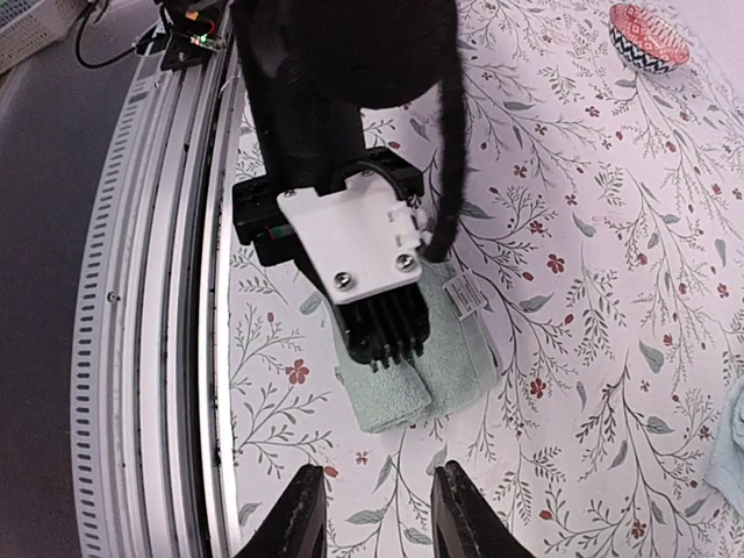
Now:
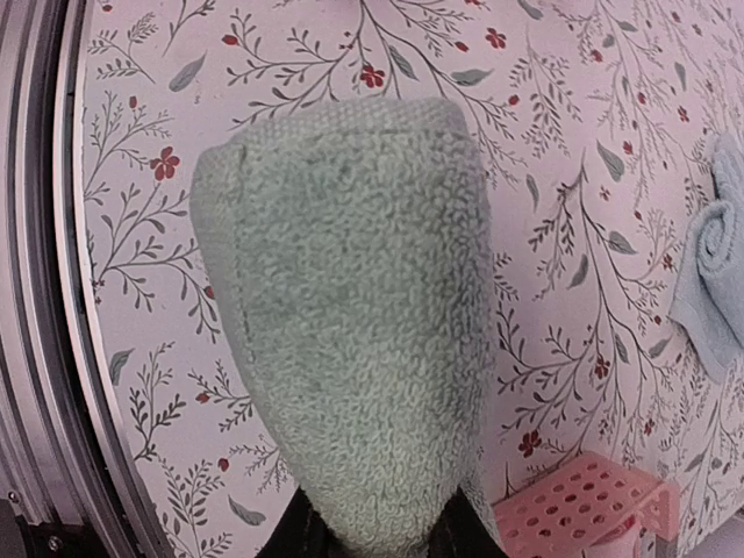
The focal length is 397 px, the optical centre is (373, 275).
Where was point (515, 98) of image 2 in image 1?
[570, 316]
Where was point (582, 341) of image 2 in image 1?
[621, 509]
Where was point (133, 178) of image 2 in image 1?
[271, 379]
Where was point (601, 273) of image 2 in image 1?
[639, 453]
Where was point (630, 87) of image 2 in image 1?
[672, 281]
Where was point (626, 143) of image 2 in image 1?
[666, 336]
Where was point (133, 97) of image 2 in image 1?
[270, 313]
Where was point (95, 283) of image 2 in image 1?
[235, 451]
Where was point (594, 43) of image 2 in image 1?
[640, 247]
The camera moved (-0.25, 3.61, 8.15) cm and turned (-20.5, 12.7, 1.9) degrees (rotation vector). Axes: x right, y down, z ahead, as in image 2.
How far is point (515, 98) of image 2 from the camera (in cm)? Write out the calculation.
Match in image 1: (570, 316)
Lens distortion: too large to triangulate
Estimated depth ~ 23.2 cm
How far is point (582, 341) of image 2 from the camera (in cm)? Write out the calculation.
Match in image 1: (621, 509)
Lens distortion: too large to triangulate
Estimated depth ~ 24.4 cm
